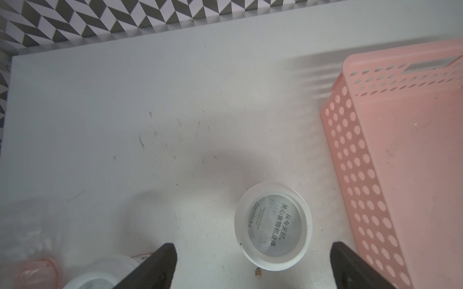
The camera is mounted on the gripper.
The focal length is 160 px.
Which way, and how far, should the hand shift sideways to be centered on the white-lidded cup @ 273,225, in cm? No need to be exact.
3 to the right
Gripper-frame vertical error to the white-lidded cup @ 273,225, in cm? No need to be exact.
4 down
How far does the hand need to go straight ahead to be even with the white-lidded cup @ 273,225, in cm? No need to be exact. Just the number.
4
